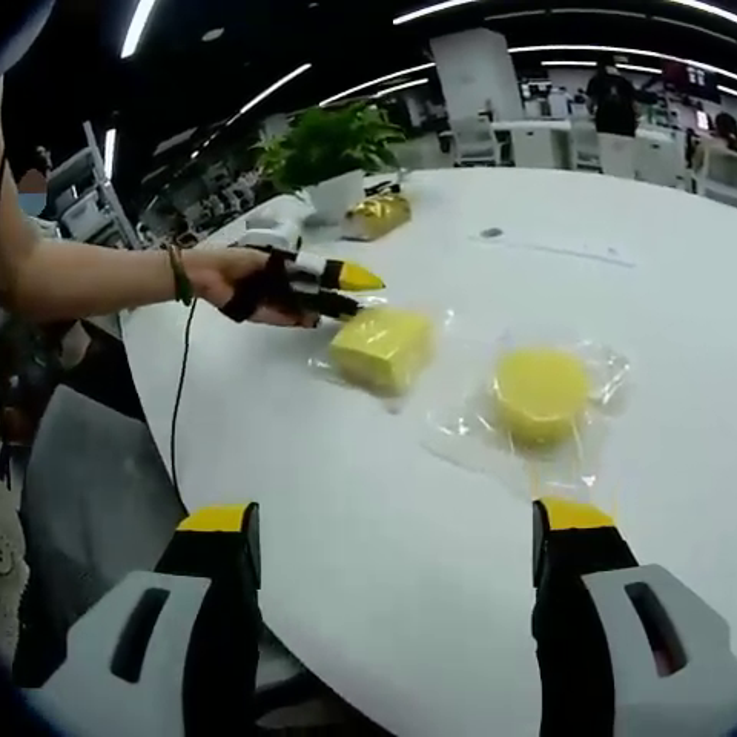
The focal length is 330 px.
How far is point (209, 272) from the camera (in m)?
0.297
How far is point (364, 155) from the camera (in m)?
0.658
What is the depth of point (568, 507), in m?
0.089
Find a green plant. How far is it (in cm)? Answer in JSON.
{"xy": [329, 142], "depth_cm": 62.0}
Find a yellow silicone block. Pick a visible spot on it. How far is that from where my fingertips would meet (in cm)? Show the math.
Where the fingertips would meet: at (422, 495), depth ≈ 12.8 cm
Yellow silicone block: at (384, 346), depth ≈ 29.9 cm
Ahead = object depth - fingertip depth = 29.9 - 12.8 = 17.1 cm
Right of the fingertips ≈ -2.1 cm
Down from the fingertips ≈ -7.1 cm
Total distance = √(ahead² + right² + down²) = √(17.1² + (-2.1)² + (-7.1)²) = 18.6 cm
